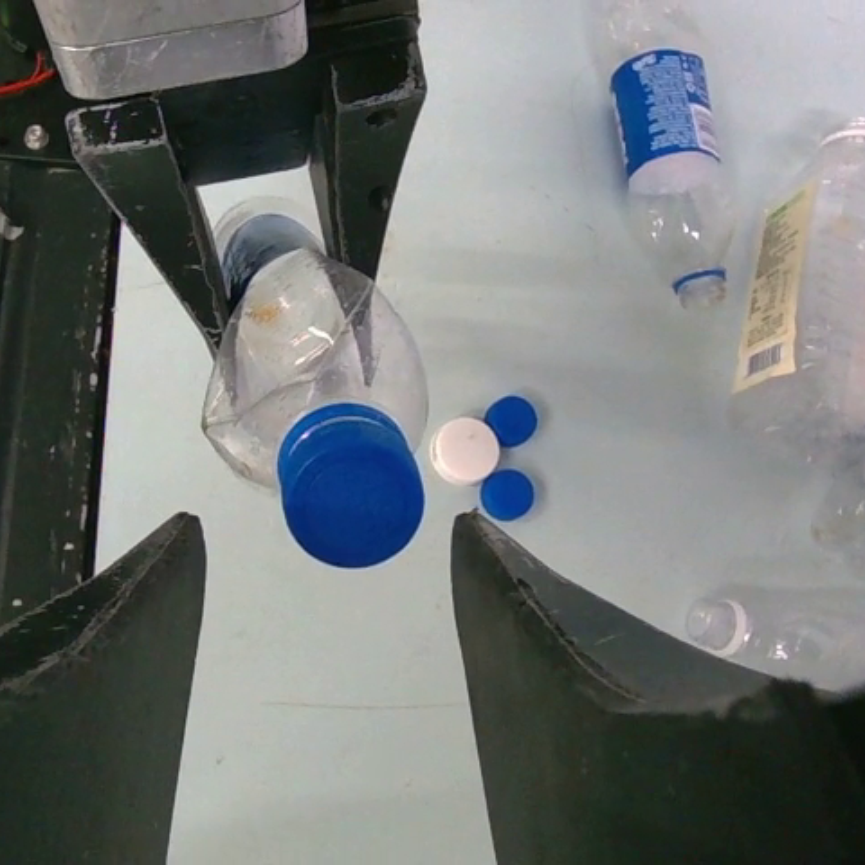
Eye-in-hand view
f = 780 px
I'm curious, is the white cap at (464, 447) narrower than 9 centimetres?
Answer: Yep
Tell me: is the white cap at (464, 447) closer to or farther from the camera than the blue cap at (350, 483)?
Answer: Farther
